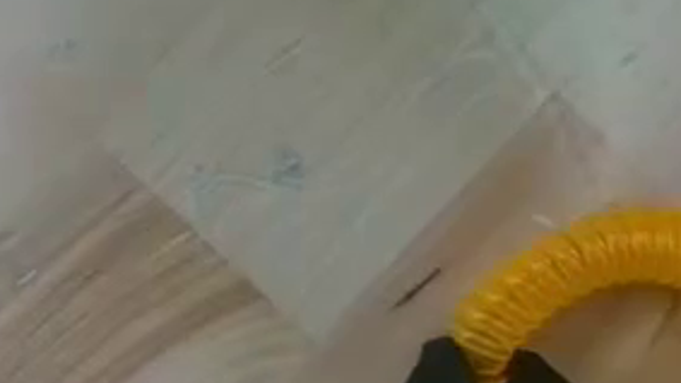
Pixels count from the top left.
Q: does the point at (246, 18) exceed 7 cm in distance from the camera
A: yes
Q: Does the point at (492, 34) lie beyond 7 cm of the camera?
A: yes
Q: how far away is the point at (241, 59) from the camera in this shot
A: In this image, the depth of the point at (241, 59) is roughly 10.5 cm.
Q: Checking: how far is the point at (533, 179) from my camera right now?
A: The point at (533, 179) lies at roughly 10.2 cm from the camera.
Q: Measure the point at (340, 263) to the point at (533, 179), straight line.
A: The direct distance between the point at (340, 263) and the point at (533, 179) works out to 2.8 cm.
